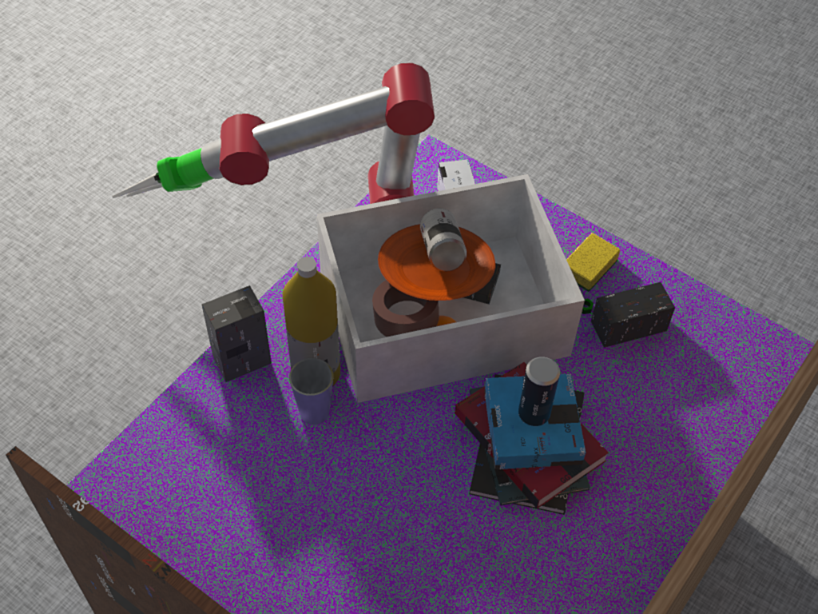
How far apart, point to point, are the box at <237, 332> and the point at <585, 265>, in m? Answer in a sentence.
The vector from the box at <237, 332> to the point at <585, 265> has a length of 0.68 m.
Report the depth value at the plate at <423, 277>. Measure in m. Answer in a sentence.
From the viewpoint of this photo, the plate at <423, 277> is 1.99 m away.
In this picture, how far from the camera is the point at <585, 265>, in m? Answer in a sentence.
The photo places the point at <585, 265> at a depth of 2.12 m.
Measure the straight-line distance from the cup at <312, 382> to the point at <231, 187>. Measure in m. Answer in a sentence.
The real-world distance between the cup at <312, 382> and the point at <231, 187> is approximately 1.39 m.
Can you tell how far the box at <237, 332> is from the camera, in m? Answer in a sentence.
The camera's distance to the box at <237, 332> comes out to 1.90 m.
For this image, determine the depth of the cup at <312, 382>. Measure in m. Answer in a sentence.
The z-distance from the camera to the cup at <312, 382> is 1.94 m.
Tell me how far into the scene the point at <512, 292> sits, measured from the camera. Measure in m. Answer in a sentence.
The point at <512, 292> sits 2.12 m from the camera.
